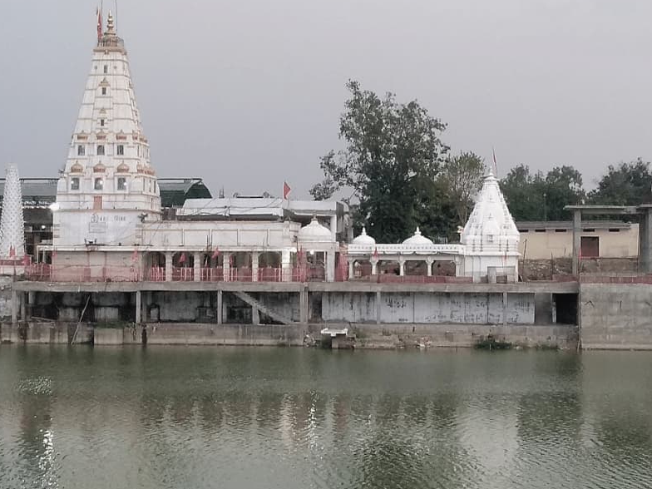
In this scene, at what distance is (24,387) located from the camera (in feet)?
134

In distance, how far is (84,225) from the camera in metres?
57.0

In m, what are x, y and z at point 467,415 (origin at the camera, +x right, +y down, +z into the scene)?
(5.36, 6.46, 36.23)

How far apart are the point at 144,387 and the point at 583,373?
1970 cm

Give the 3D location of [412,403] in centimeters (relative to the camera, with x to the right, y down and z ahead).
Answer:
(340, 628, 3787)

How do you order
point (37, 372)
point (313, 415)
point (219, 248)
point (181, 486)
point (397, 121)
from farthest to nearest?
point (397, 121) → point (219, 248) → point (37, 372) → point (313, 415) → point (181, 486)

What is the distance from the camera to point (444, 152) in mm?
73458

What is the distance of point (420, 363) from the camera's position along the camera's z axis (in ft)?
153

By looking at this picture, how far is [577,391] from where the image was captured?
40.1 metres

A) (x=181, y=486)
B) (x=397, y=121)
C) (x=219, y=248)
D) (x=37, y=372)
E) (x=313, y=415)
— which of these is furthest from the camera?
(x=397, y=121)

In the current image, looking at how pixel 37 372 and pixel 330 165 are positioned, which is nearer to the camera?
pixel 37 372

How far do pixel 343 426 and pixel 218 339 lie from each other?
18869 mm

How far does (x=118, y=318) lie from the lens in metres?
56.6

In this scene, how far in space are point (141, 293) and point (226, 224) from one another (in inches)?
248

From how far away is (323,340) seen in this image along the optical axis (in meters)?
51.5

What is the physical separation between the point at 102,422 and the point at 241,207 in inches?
1236

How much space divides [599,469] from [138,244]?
111ft

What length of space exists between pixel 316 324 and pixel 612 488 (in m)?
26.6

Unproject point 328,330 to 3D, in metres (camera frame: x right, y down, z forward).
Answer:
(0.11, 4.61, 51.54)

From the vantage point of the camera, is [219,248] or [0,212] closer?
[219,248]

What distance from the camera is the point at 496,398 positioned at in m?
38.7

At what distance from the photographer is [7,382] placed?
137 ft
